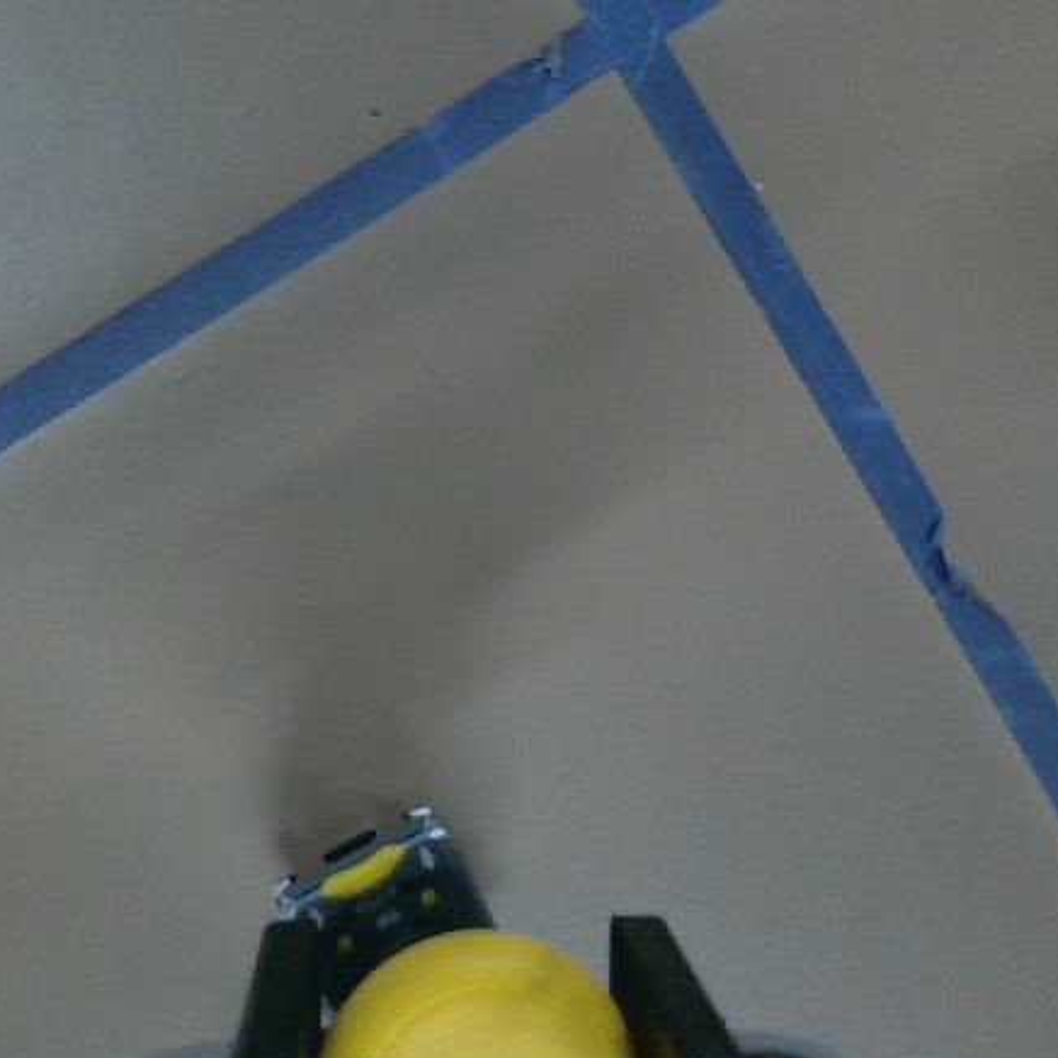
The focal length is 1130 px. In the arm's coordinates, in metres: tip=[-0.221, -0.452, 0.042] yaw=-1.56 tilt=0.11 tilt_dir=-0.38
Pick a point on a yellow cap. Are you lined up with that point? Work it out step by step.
Yellow cap: at (476, 1049)
Going straight down, the gripper lands at: (464, 991)
Offset right in the picture ≈ 0.000 m
Offset up in the picture ≈ 0.001 m
Picture right, in the arm's axes = (cos(yaw), sin(yaw)) = (cos(-1.56), sin(-1.56)) = (0.011, -1.000)
Picture up, in the arm's axes = (-sin(yaw), cos(yaw)) = (1.000, 0.011)
Move = offset right · picture right + offset up · picture up = 0.000 · (0.011, -1.000) + 0.001 · (1.000, 0.011) = (0.001, 0.000) m
New position = tip + move = (-0.221, -0.452) + (0.001, 0.000) = (-0.220, -0.452) m
Distance to move = √(0.001² + 0.000²) = 0.001 m
Lined up (within 0.02 m)? 0.001 < 0.02, so yes
